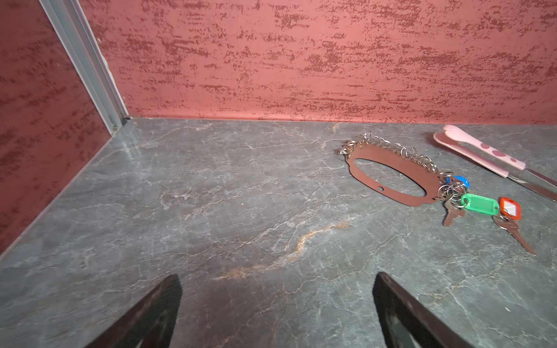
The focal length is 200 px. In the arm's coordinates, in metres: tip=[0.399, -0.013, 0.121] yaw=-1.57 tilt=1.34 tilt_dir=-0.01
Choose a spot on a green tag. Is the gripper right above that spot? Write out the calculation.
Green tag: at (482, 204)
Where the gripper would land: (267, 344)
Gap right in the image ≈ 0.306 m
Gap up in the image ≈ 0.146 m
Image right, in the arm's axes = (cos(yaw), sin(yaw)) = (cos(-1.57), sin(-1.57)) = (0.001, -1.000)
Image up, in the arm's axes = (-sin(yaw), cos(yaw)) = (1.000, 0.001)
Move = gap right * image right + gap up * image up = 0.306 * (0.001, -1.000) + 0.146 * (1.000, 0.001) = (0.146, -0.306) m
New position = tip + move = (0.399, -0.013) + (0.146, -0.306) = (0.545, -0.319) m
Length of the move = sqrt(0.146^2 + (-0.306)^2) = 0.339 m
Lined up (within 0.02 m)? 0.339 >= 0.02, so no
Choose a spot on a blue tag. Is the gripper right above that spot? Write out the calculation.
Blue tag: at (459, 178)
Where the gripper would land: (267, 344)
Gap right in the image ≈ 0.307 m
Gap up in the image ≈ 0.197 m
Image right, in the arm's axes = (cos(yaw), sin(yaw)) = (cos(-1.57), sin(-1.57)) = (0.001, -1.000)
Image up, in the arm's axes = (-sin(yaw), cos(yaw)) = (1.000, 0.001)
Move = gap right * image right + gap up * image up = 0.307 * (0.001, -1.000) + 0.197 * (1.000, 0.001) = (0.197, -0.307) m
New position = tip + move = (0.399, -0.013) + (0.197, -0.307) = (0.596, -0.320) m
Length of the move = sqrt(0.197^2 + (-0.307)^2) = 0.365 m
Lined up (within 0.02 m)? 0.365 >= 0.02, so no
